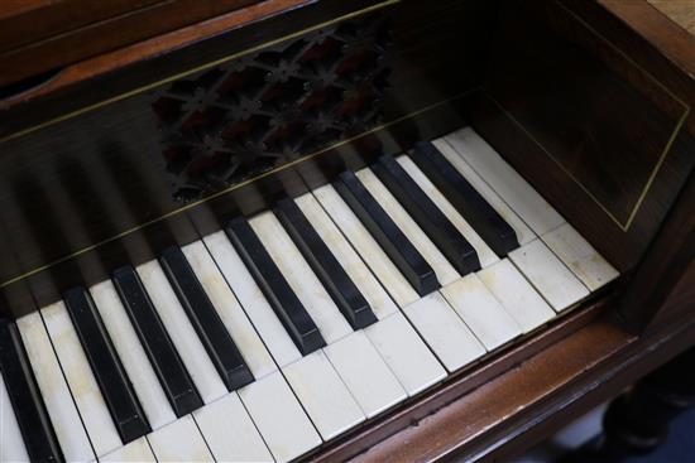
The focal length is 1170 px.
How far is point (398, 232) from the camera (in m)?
0.702
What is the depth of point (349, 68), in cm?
69.3
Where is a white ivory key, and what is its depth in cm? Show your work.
Pixel: (382, 305)
Opposite edges: (306, 194), (427, 386)
Size in pixels = sqrt((427 - 306)^2 + (386 - 194)^2) = 227 px
Actual size: about 12.9 cm
Distance = focal length * actual size / size in pixels = 1170 * 12.9 / 227 = 66.5 cm
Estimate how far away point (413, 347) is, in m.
0.658
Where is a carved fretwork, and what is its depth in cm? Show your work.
Pixel: (272, 106)
Opposite edges: (163, 157), (388, 41)
Size in pixels = sqrt((388 - 163)^2 + (157 - 41)^2) = 253 px
Actual size: about 14.5 cm
Distance = focal length * actual size / size in pixels = 1170 * 14.5 / 253 = 67.1 cm
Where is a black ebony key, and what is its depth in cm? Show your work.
Pixel: (106, 366)
Opposite edges: (72, 289), (137, 438)
Size in pixels = sqrt((137 - 72)^2 + (438 - 289)^2) = 163 px
Actual size: about 8.8 cm
Distance = focal length * actual size / size in pixels = 1170 * 8.8 / 163 = 63.2 cm
